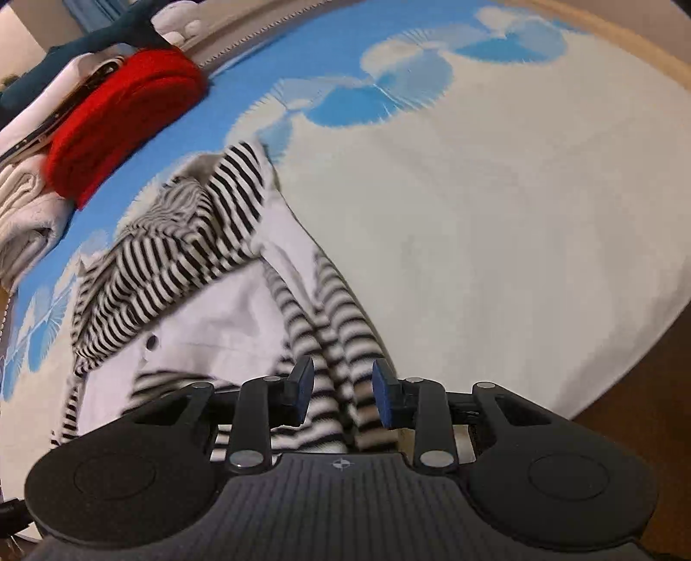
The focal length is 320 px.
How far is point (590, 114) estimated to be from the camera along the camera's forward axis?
0.304 m

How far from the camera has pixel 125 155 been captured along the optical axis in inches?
30.28

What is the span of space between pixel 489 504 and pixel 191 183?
18.55 inches

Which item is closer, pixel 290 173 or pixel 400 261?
pixel 400 261

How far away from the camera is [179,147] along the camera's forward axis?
0.637m

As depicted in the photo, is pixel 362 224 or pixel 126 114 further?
pixel 126 114

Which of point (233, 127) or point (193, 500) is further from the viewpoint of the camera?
point (233, 127)

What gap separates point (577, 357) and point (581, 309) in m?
0.044

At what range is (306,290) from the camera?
0.295 metres

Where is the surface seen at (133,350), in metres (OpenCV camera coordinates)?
(-0.283, 0.079, 0.362)

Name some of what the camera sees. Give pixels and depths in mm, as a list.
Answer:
- red folded blanket [125, 117]: 670 mm
- garment [182, 250]: 341 mm

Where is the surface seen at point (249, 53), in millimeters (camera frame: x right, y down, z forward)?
(-325, -812, 849)

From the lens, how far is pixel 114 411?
332 mm

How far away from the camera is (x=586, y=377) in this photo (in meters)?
0.198

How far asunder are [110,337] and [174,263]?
156 mm

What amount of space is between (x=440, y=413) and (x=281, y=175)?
41.3 centimetres

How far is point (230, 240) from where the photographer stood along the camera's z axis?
354mm

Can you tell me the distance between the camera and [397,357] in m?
0.261
